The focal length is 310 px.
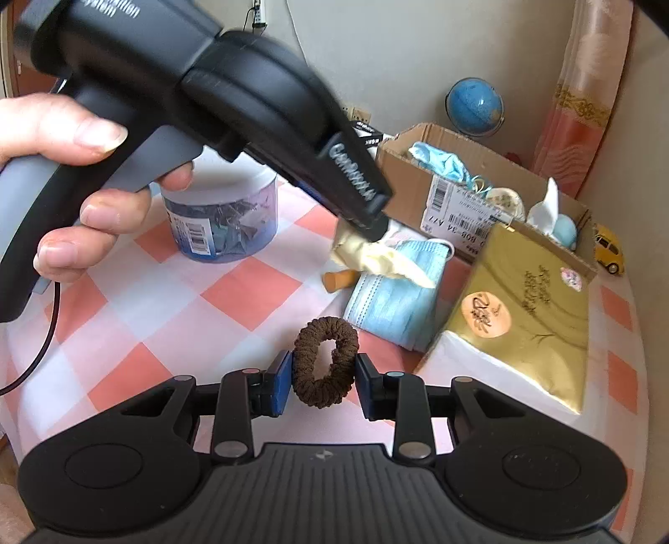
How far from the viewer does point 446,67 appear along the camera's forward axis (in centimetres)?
91.4

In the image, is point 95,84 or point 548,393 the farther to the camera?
point 548,393

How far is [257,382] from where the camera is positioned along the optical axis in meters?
0.096

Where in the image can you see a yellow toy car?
(608, 250)

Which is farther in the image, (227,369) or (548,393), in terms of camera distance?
(227,369)

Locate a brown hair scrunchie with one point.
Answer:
[323,364]

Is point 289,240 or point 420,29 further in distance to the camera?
point 420,29

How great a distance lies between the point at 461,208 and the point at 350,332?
0.173 m

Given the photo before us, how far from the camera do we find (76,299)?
0.666ft

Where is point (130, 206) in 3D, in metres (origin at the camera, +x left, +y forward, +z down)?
(0.070, 0.094, -0.029)

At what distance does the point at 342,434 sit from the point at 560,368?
0.127 metres

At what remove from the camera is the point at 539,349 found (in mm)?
136

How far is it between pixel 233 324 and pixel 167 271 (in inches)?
3.28

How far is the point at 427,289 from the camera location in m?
0.201

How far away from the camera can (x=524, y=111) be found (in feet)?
2.799

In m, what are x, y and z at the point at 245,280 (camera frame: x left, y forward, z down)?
(0.062, 0.235, -0.005)

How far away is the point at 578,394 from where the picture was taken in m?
0.119

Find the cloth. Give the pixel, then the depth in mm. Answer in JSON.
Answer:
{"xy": [376, 255], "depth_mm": 187}

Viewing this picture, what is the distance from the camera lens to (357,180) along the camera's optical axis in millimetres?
92

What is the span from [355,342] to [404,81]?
4.240 ft
